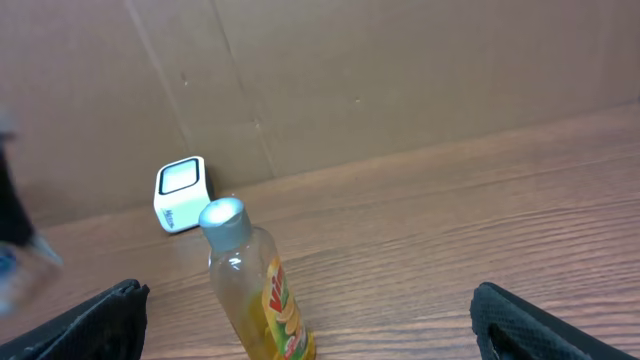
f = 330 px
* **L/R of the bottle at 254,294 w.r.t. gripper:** left
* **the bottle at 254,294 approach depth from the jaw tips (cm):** 9.7
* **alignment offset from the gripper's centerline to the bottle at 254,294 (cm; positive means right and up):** (-4.4, -9.3)
